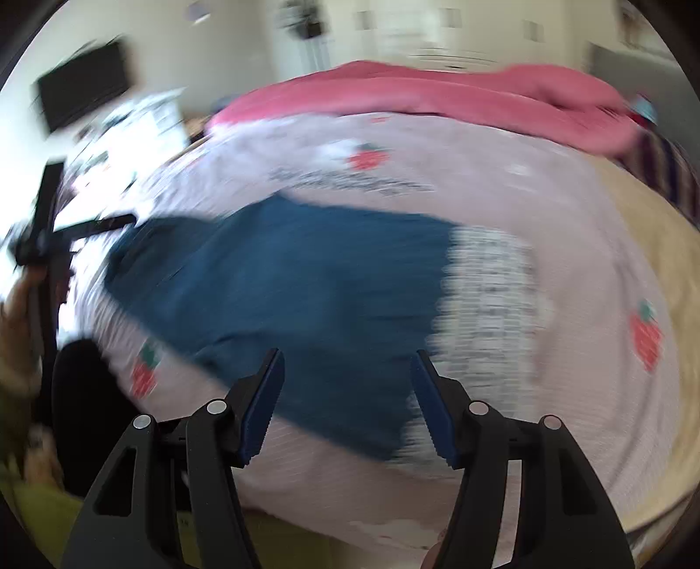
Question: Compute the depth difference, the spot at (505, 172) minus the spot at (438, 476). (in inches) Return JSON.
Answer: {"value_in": 8.4}

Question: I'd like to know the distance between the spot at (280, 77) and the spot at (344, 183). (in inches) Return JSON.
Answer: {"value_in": 142.1}

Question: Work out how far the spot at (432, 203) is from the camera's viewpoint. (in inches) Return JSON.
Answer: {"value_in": 12.0}

